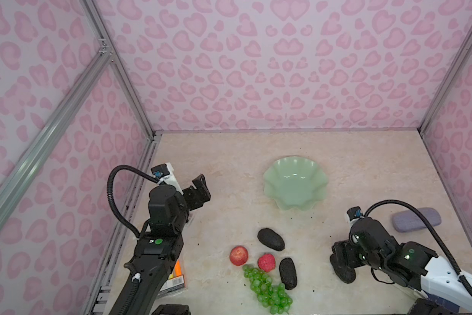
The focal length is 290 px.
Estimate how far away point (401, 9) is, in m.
0.890
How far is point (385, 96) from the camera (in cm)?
114.2
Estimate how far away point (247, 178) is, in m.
1.079
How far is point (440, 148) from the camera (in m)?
1.162
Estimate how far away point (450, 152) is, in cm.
110.3
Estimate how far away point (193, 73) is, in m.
1.057
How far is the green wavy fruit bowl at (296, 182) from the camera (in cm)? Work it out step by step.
Real size: about 22.9 cm
Edge pixels: (263, 182), (328, 182)
Size in pixels = 328 - 263 = 65 px
Distance = focal length * real size / size in pixels = 290 * 22.9 / 65 = 102.2 cm
